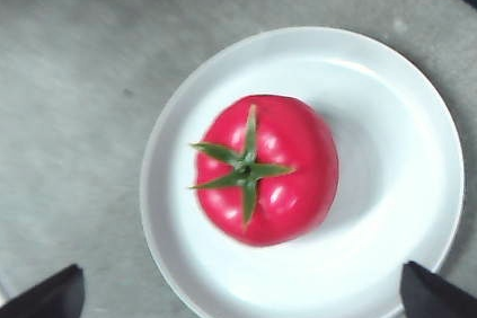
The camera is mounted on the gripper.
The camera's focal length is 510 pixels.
Where's the plate located at x=403, y=114 relative to the claw, left or right? Use a full sentence. In this image, the plate located at x=403, y=114 sits on the gripper's right.
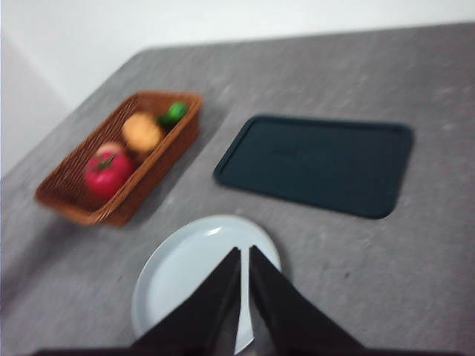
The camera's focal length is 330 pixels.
Where's the grey plate located at x=185, y=279 relative to the claw, left or right? Use a full sentence. In this image, the grey plate located at x=185, y=279 sits on the gripper's left.
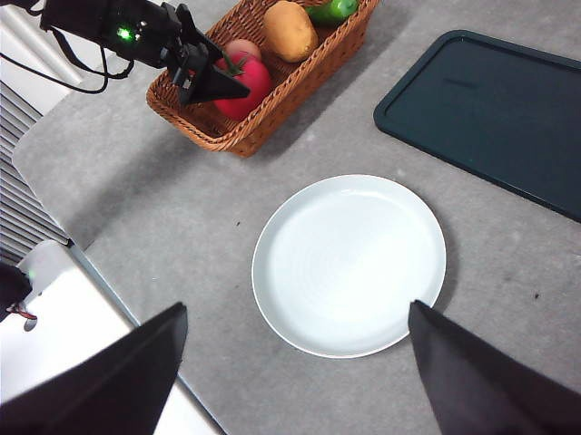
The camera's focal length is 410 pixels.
Where's the basket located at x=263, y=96 relative to the claw, left or right? Use a full sentence. In this image, the basket sits on the gripper's left.
